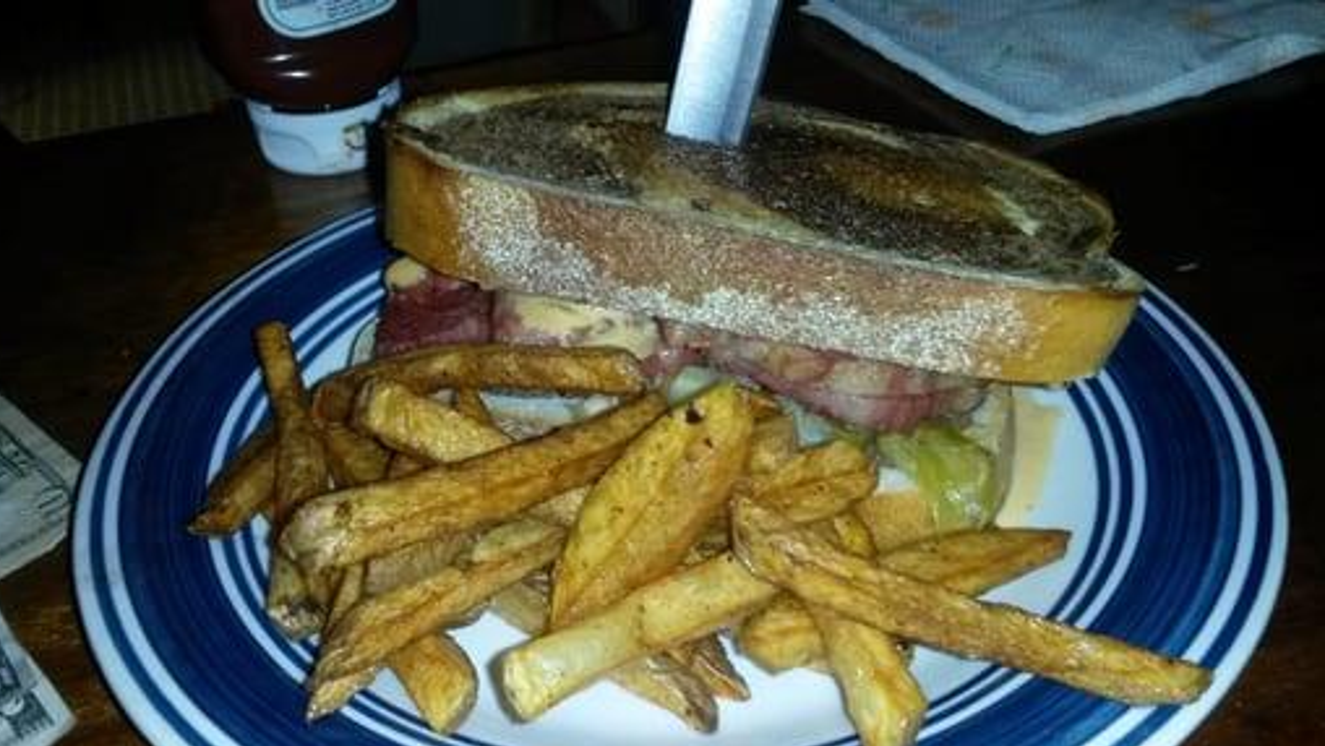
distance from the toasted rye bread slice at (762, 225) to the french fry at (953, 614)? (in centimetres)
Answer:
10 centimeters.
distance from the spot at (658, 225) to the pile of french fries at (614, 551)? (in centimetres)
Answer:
8 centimeters.
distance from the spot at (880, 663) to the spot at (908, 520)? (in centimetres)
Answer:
6 centimeters.
